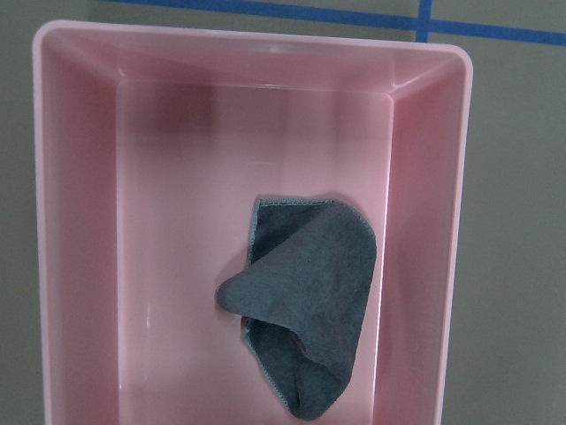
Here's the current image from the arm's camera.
Query: Can you measure the spot at (282, 127) to the spot at (325, 357) in inches? Format: JSON
Result: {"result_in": 7.2}
Query: Which object lies further away from the lens, the spot at (511, 404) or the crumpled gray cloth at (310, 302)? Format: JSON
Result: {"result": "spot at (511, 404)"}
Query: Between the pink bin at (425, 222) and the spot at (66, 92), what's closest to the camera? Format: JSON
Result: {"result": "spot at (66, 92)"}
Query: What is the depth value of the spot at (95, 251) in inches? Format: JSON
Result: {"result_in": 11.6}
Query: Depth reading at the spot at (325, 357) in inches? Format: JSON
Result: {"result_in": 12.1}
Query: What's the distance between the crumpled gray cloth at (310, 302) and the pink bin at (425, 222) in inches? Format: JSON
Result: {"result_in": 3.9}
